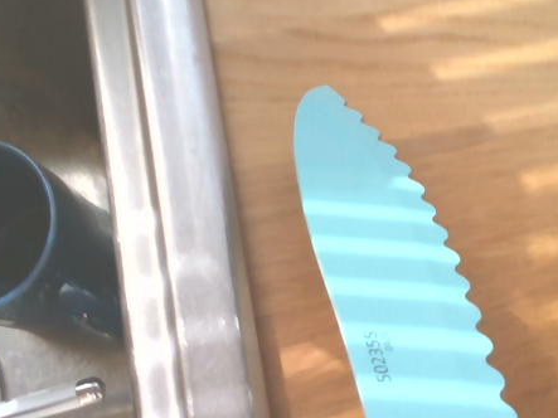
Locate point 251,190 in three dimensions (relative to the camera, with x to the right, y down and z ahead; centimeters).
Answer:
(-0.9, -0.6, 25.9)

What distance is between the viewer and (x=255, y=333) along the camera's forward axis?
23.9 centimetres

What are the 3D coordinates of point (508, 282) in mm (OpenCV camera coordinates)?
(74, 24, 247)

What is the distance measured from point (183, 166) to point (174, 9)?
0.185ft

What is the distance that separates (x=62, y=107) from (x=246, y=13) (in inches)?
11.52

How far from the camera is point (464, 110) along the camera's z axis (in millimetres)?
264

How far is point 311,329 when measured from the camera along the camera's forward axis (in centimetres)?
24.6

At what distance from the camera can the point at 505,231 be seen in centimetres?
25.2

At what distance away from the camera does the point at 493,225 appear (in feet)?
0.828

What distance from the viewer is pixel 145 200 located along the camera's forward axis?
0.824 feet

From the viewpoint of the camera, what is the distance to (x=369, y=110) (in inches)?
10.49

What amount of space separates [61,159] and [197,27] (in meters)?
0.295

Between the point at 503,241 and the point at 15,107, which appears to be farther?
the point at 15,107

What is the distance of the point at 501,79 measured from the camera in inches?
10.52

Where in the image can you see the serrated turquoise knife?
[413,339]

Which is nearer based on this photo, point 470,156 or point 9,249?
point 470,156

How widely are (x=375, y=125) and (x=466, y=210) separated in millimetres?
43
